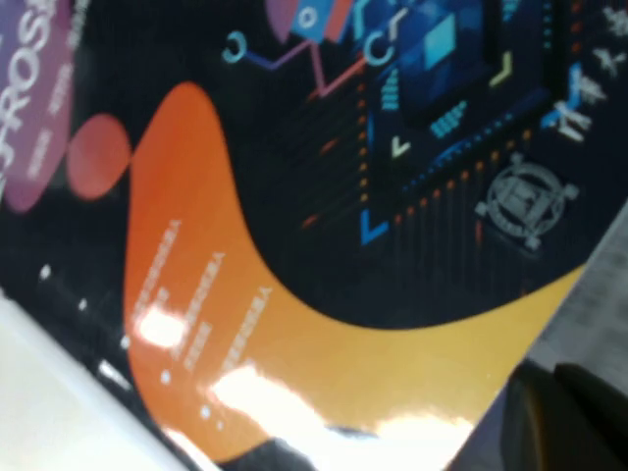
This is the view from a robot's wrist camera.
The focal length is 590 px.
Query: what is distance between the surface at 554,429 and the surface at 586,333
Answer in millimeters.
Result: 43 millimeters.
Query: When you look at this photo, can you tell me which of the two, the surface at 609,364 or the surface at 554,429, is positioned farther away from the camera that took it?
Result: The surface at 609,364.
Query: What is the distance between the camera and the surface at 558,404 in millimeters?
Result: 96 millimeters.
